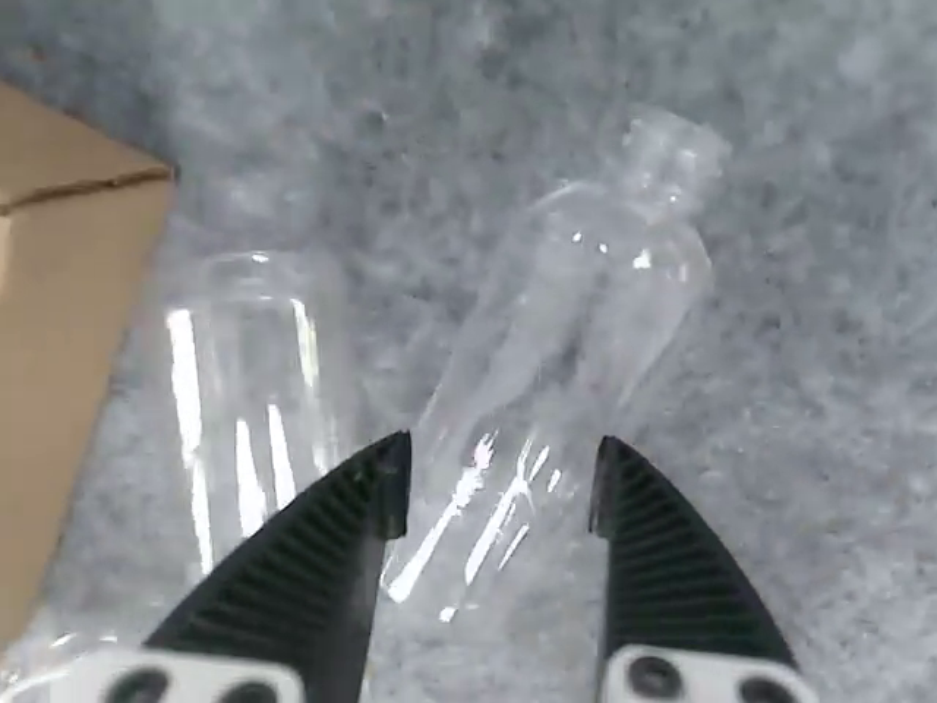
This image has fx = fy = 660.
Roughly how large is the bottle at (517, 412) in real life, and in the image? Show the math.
Real span ≈ 14.9 cm
Edges: (405, 606), (688, 122)
Span in the image = sqrt((688 - 405)^2 + (606 - 122)^2) = 561 px
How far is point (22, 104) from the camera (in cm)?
14.9
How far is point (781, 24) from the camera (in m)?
0.135
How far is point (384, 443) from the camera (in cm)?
12.5
